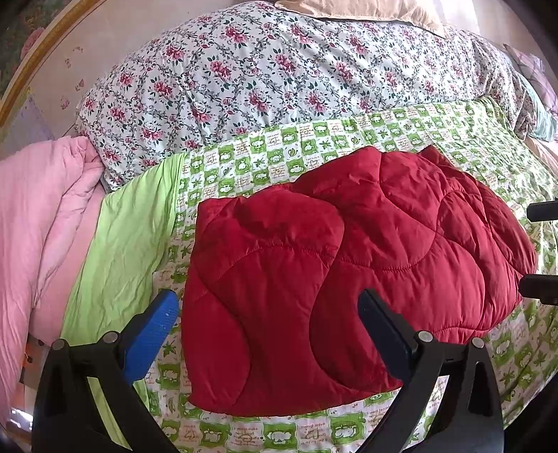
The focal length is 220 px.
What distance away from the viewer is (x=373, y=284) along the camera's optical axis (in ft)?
0.60

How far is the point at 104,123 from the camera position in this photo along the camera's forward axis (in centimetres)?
39.1

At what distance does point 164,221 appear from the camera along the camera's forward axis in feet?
1.48

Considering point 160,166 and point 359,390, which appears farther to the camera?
point 160,166

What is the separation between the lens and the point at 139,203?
49.1 centimetres

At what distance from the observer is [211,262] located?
0.839ft

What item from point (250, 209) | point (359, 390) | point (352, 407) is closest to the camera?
point (359, 390)

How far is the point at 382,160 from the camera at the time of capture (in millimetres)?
293

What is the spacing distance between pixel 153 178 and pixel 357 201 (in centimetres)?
49.8

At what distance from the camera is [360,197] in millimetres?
253

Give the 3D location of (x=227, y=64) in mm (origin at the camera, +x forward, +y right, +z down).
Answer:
(378, -108, -359)

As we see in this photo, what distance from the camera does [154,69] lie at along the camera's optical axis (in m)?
0.35

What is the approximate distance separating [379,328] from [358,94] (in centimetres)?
57.8

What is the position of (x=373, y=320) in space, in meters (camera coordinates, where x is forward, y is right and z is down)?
(0.090, 0.045, 0.045)

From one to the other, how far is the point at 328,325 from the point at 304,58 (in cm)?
52.3

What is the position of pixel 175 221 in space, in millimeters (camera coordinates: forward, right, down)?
(452, -231, -11)

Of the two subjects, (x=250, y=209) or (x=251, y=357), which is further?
(x=250, y=209)

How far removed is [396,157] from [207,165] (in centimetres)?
41.3

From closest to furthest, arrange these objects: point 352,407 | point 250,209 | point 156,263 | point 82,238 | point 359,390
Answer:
point 359,390 < point 352,407 < point 250,209 < point 156,263 < point 82,238

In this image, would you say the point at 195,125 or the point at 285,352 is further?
the point at 195,125

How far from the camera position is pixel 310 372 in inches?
6.26

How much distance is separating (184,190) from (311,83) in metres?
0.40

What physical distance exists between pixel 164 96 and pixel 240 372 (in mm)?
551
